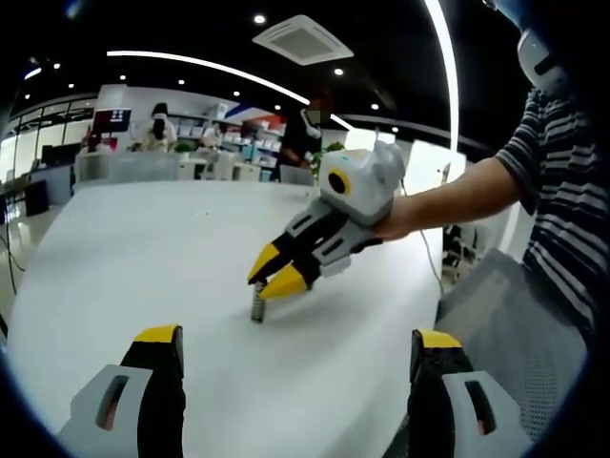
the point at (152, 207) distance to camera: 48.1 cm
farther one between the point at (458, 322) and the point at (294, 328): the point at (458, 322)
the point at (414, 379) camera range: 6.5 cm
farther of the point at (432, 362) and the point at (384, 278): the point at (384, 278)
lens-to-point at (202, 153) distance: 264.1 cm
